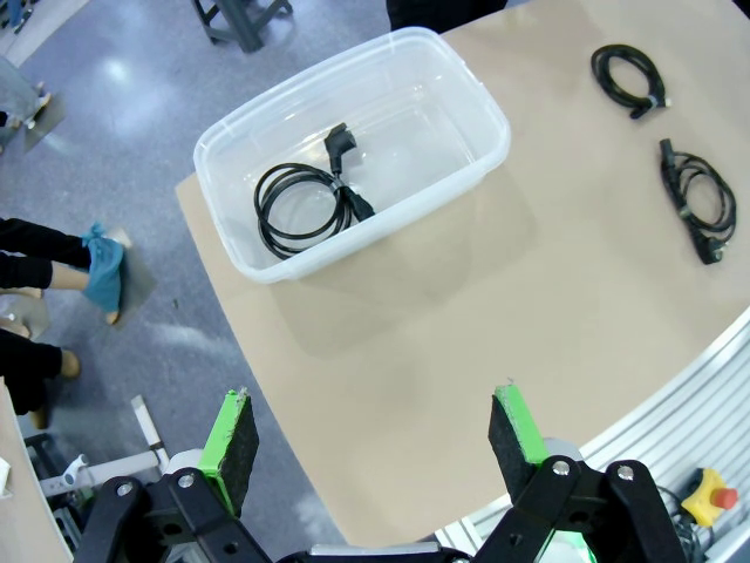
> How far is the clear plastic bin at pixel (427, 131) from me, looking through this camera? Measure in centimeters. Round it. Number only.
54
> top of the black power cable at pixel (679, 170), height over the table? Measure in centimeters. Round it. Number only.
3
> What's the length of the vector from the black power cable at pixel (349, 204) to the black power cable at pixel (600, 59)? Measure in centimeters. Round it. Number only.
46
